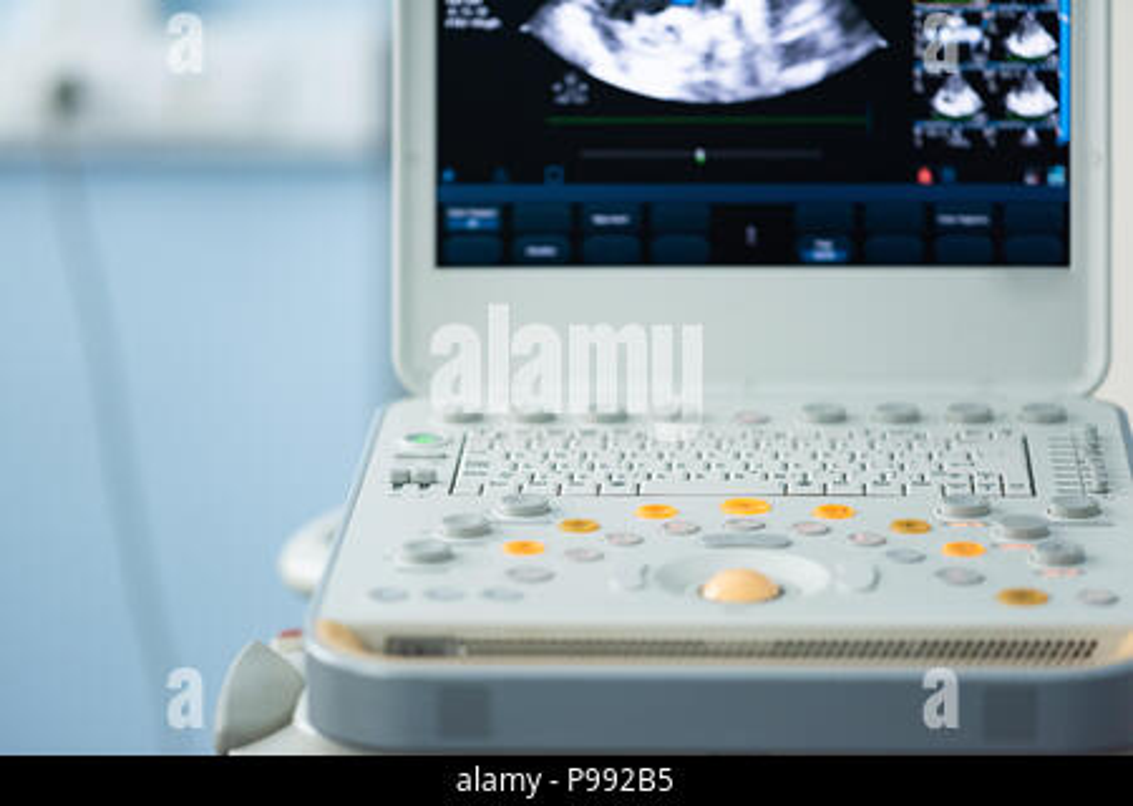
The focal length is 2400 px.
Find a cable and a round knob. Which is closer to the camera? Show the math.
Cable: at (107, 399), depth: about 190.1 cm
Round knob: at (741, 588), depth: about 95.5 cm
Depths: 95.5 < 190.1
Closer: round knob
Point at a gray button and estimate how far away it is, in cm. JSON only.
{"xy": [746, 542], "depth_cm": 99.8}
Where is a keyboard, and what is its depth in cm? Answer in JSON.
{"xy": [756, 457], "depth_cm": 108.5}
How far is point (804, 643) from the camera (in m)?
0.926
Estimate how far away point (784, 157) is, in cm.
116.8
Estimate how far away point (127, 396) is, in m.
1.900
